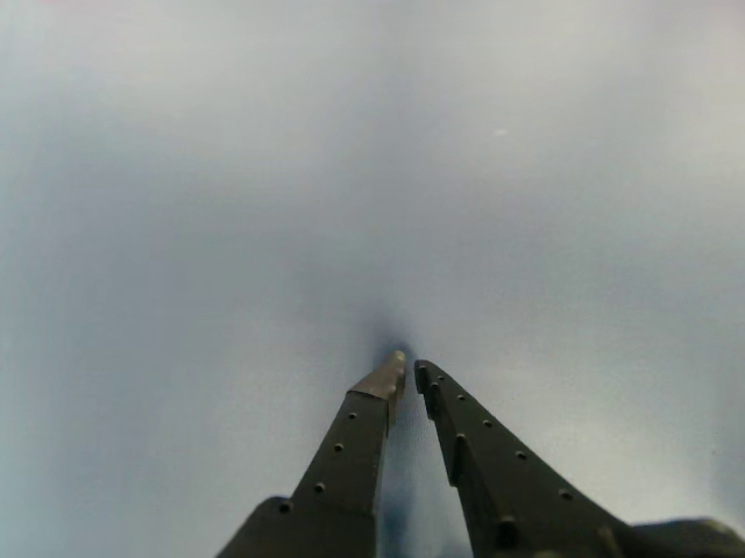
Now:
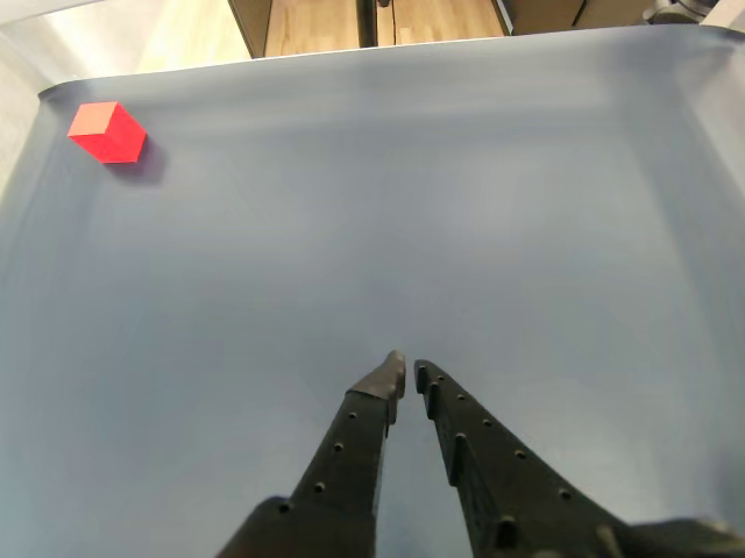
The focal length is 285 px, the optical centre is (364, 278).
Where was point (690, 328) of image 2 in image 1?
out of view
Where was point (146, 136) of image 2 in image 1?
out of view
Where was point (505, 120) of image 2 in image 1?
out of view
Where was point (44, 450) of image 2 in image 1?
out of view
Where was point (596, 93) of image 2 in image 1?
out of view
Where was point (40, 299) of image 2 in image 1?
out of view
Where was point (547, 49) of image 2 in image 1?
out of view
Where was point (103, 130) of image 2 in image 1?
out of view
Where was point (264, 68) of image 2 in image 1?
out of view
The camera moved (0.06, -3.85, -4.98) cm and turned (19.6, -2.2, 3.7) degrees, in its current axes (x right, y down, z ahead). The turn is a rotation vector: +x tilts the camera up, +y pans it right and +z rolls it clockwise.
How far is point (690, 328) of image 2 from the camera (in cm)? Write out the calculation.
In image 1: out of view, so can't triangulate
Depth by eye ≈ 15.8 cm
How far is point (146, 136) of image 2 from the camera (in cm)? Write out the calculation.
In image 1: out of view, so can't triangulate
Depth by eye ≈ 21.9 cm
